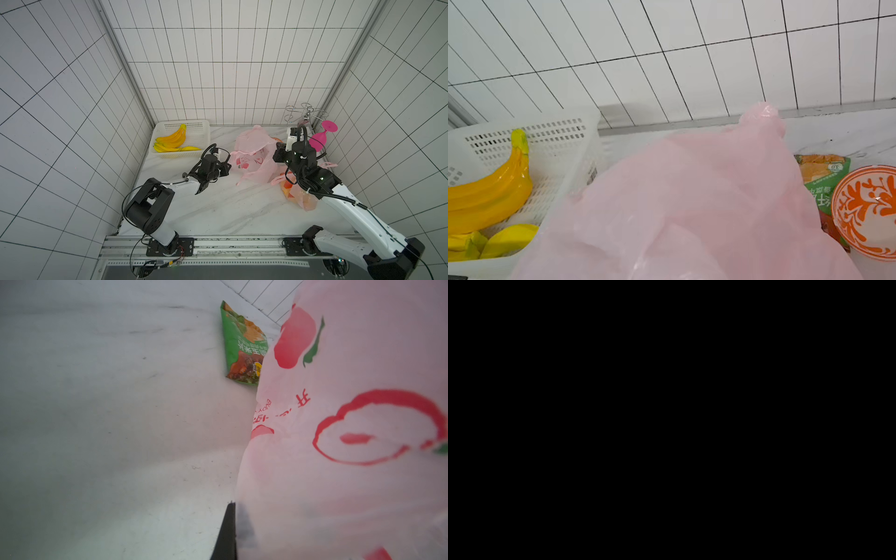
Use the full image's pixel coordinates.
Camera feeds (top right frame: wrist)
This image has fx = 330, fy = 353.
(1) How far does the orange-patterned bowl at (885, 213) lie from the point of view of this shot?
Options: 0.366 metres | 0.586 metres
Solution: 0.366 metres
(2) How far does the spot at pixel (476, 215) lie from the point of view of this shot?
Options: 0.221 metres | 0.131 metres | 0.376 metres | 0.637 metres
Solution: 0.637 metres
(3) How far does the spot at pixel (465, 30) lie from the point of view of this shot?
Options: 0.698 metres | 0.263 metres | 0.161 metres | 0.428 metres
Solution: 0.698 metres
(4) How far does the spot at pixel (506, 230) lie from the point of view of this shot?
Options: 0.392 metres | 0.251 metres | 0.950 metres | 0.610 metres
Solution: 0.610 metres
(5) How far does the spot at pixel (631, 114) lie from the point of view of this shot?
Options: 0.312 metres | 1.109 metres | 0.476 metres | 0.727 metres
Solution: 0.727 metres
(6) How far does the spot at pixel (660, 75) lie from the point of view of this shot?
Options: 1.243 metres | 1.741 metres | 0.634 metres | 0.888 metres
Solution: 0.634 metres
